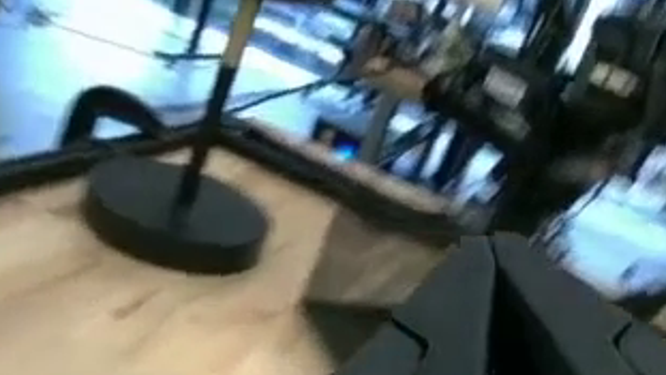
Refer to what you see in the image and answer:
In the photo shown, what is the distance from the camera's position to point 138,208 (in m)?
0.558

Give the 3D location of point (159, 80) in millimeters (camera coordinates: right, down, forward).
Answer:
(-993, -631, 4194)

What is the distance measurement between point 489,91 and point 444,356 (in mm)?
780

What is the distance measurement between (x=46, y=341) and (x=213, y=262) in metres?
0.152

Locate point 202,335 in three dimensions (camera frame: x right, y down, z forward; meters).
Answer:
(-0.083, 0.096, 0.476)

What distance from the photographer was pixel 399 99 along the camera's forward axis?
2293mm

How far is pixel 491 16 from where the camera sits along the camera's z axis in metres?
2.472

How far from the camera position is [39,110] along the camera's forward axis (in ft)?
10.595

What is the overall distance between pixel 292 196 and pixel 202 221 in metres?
0.211

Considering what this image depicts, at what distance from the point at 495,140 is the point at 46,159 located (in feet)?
1.512

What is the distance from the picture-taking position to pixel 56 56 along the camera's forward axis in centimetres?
397.3

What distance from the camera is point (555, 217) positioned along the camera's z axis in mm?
745

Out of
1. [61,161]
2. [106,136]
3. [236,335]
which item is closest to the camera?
[236,335]

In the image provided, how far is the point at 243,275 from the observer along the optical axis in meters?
0.570

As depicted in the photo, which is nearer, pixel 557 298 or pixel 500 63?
pixel 557 298

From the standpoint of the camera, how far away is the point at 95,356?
42.2 cm

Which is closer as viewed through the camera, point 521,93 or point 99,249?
point 99,249

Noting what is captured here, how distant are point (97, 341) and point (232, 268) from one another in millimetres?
147

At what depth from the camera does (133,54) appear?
439.1 cm

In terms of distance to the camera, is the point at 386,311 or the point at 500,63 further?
the point at 500,63

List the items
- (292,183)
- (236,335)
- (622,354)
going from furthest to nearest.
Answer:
1. (292,183)
2. (236,335)
3. (622,354)

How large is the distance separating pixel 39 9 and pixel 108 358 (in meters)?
4.412

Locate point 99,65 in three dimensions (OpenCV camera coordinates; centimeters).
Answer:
(-130.7, -70.1, 412.3)
